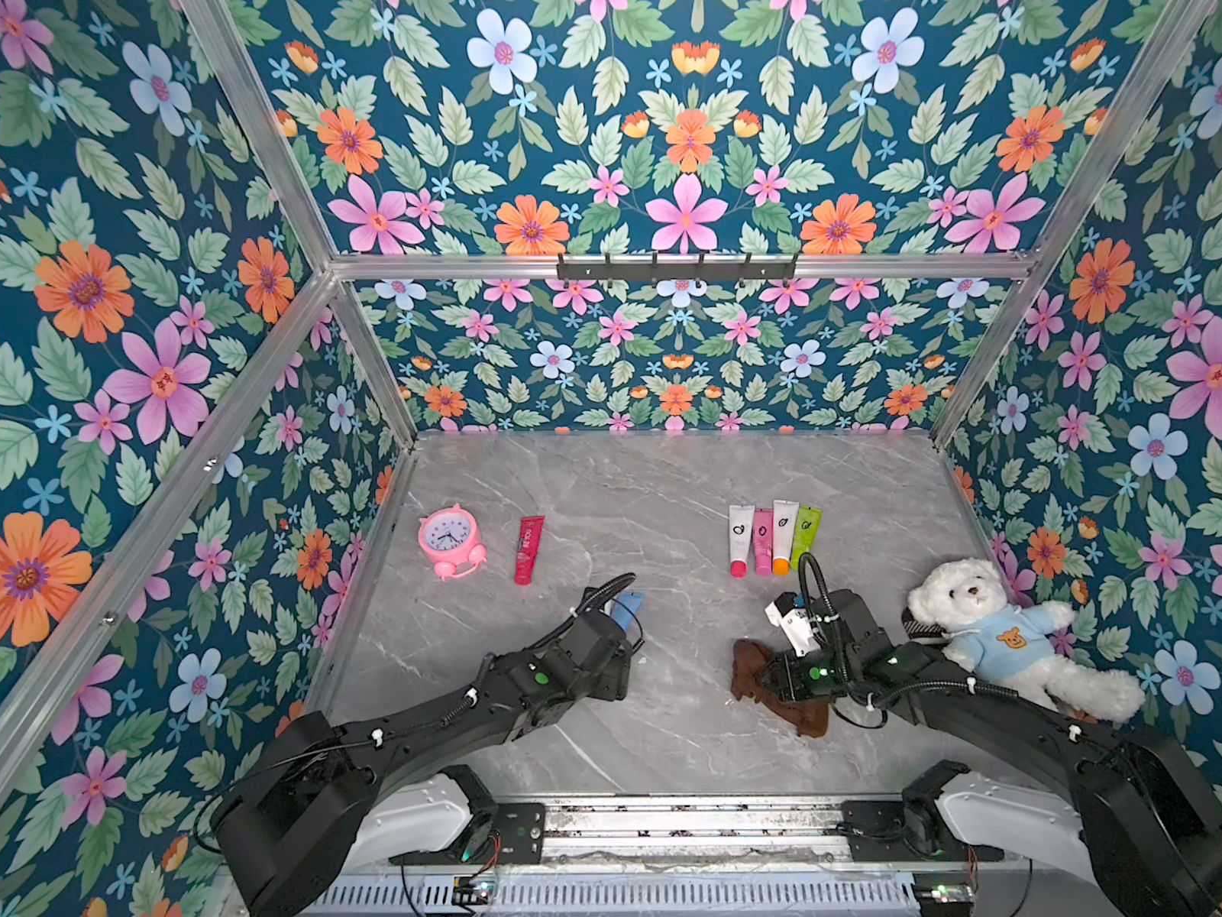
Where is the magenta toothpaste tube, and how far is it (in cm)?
(531, 529), 105.5 cm
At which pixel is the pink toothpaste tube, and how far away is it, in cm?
(762, 527), 105.0 cm
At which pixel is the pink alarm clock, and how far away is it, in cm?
(450, 536), 102.2 cm
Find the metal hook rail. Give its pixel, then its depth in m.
(608, 270), 0.934 m
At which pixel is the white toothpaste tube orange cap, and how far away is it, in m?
(784, 513), 1.073 m
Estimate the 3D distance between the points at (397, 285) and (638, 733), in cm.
85.2
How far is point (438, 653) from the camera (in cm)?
91.7
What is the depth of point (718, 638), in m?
0.932
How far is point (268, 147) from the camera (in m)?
0.790
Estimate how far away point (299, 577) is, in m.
0.902
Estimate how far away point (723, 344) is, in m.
1.091
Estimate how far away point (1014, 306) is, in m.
0.984
